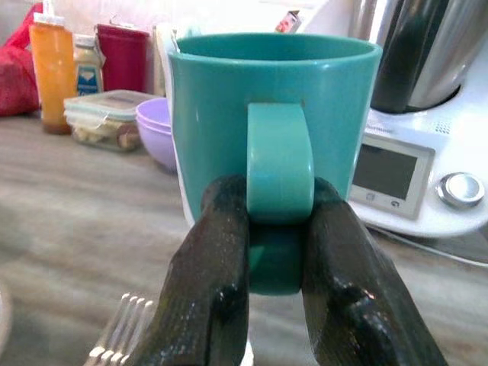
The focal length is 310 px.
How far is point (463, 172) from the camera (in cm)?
30.4
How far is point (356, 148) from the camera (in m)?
0.119
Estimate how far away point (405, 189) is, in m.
0.313
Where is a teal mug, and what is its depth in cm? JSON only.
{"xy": [271, 106], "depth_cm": 8.5}
